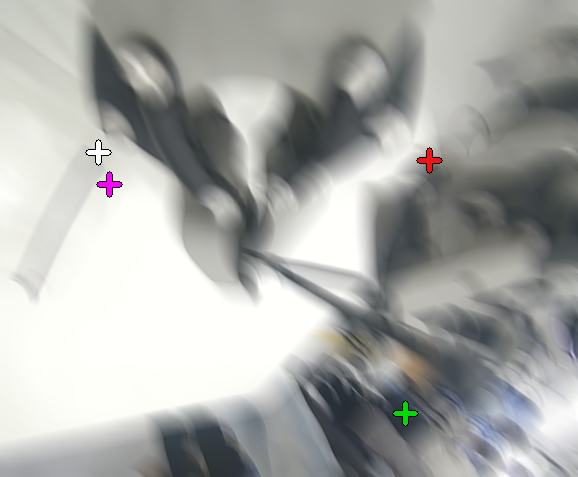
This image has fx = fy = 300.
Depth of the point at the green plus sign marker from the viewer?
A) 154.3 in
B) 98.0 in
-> B
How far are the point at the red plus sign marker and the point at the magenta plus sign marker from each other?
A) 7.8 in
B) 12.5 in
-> A
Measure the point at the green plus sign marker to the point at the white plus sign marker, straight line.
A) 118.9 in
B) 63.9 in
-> A
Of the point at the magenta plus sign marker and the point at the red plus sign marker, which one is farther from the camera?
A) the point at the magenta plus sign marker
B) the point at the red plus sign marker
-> A
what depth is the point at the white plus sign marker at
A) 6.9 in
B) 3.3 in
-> A
